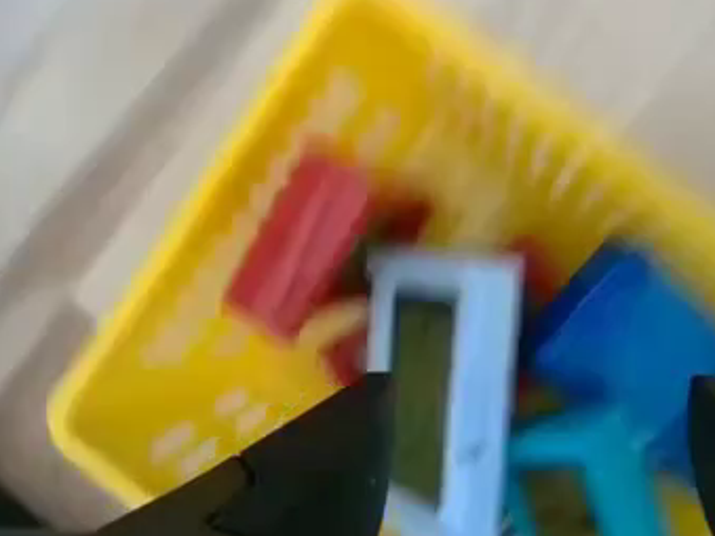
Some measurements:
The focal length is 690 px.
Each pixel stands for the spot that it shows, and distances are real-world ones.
Q1. Measure the straight-line distance from pixel (460, 87) to pixel (600, 528).
A1. 10.1 cm

Q2. What's the depth of pixel (290, 85) in this frame?
A2. 14.0 cm

Q3. Guess how far pixel (268, 378) is from the lens.
A3. 19.7 cm

